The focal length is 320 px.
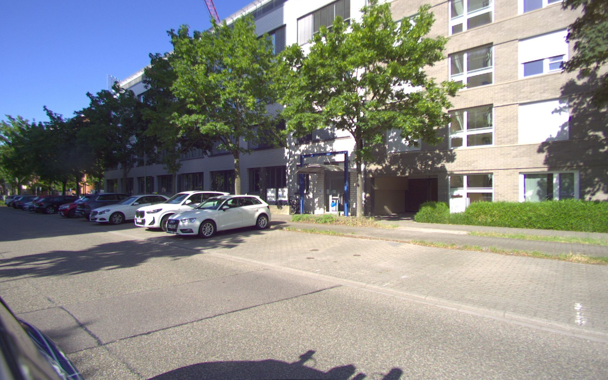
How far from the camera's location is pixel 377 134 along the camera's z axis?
12.3 m

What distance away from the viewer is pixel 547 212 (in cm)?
1109

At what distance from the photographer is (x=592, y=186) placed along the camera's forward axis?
1264cm

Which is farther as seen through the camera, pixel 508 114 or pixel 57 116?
pixel 57 116

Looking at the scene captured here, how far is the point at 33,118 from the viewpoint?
139ft

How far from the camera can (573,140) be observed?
12995 millimetres

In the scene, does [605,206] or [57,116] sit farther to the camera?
[57,116]

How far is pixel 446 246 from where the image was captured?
27.7ft

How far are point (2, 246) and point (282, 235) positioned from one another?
820 cm

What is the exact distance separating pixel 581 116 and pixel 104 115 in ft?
107

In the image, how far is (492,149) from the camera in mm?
14870

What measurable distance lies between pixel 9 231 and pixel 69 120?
31544 millimetres

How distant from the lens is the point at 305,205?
22.4 m

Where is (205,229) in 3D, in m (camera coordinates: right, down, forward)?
(-3.22, 1.35, 10.89)

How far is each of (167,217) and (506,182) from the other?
1464 centimetres

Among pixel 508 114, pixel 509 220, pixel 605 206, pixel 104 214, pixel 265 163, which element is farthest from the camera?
pixel 265 163

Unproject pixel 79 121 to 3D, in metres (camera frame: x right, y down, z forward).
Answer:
(-22.85, -6.85, 32.87)

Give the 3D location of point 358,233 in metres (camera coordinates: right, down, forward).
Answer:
(1.99, 1.44, 10.53)

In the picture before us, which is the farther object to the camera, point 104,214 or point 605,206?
point 104,214

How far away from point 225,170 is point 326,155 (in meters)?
11.7

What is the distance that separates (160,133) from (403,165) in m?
14.6

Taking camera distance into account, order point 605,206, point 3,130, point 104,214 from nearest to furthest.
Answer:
1. point 605,206
2. point 104,214
3. point 3,130

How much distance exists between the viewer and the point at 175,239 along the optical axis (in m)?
10.4
